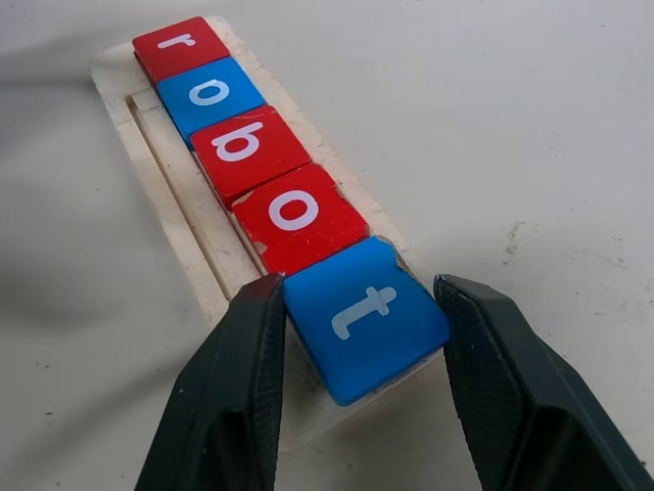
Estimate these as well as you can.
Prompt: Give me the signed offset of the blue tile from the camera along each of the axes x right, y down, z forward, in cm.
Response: (0.9, 1.6, 8.9)

